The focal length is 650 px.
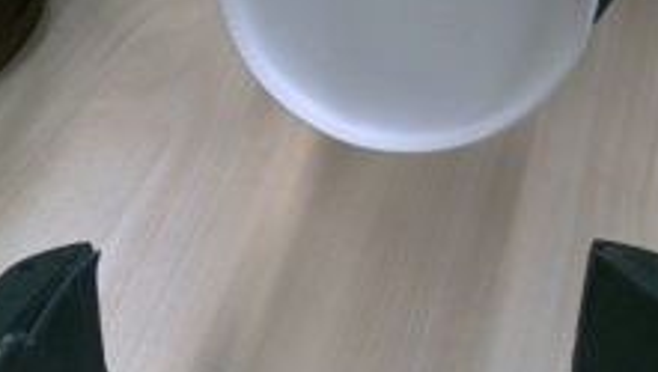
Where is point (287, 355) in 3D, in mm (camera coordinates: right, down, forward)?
(-11, 44, 164)

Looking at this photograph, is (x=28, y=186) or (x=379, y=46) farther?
(x=28, y=186)

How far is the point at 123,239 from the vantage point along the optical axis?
17.0 centimetres

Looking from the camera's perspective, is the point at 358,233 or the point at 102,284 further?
the point at 358,233

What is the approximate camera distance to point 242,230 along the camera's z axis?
180 mm

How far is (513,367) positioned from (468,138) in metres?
0.10

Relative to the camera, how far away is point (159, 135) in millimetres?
189

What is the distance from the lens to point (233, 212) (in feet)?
0.60

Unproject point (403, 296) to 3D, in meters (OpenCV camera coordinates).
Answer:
(0.020, 0.031, 0.181)

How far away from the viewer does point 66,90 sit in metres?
0.19

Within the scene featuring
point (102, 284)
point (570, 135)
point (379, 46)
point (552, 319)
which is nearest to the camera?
point (379, 46)

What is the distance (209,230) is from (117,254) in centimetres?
2.6

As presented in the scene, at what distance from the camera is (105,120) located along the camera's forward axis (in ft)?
0.62

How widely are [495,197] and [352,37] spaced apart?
119 mm

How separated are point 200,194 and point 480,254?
0.08 m

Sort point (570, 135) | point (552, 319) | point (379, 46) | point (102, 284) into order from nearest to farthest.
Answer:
point (379, 46) → point (102, 284) → point (552, 319) → point (570, 135)

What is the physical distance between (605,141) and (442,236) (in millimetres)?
76

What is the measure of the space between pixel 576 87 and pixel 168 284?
159 mm

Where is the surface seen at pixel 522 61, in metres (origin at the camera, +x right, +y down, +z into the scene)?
(0.027, -0.017, 0.094)

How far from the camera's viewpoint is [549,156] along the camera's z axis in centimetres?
21.9

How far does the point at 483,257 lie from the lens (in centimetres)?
19.3

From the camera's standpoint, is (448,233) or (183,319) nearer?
(183,319)

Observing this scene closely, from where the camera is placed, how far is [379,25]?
0.10 m
